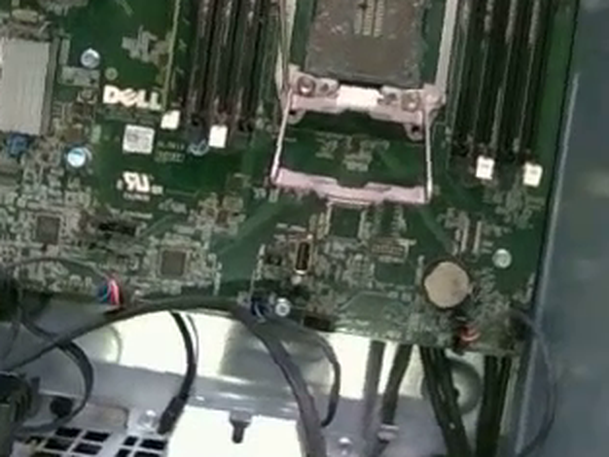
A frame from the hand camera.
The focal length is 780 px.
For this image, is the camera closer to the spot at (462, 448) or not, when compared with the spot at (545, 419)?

no

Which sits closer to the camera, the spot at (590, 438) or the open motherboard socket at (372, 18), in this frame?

spot at (590, 438)

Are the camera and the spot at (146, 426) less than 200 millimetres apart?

no

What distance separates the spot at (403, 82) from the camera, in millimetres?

332

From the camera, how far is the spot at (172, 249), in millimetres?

352

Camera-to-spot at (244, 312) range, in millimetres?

333

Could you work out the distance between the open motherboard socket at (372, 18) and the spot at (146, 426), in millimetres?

217

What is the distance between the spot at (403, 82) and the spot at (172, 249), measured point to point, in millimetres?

127

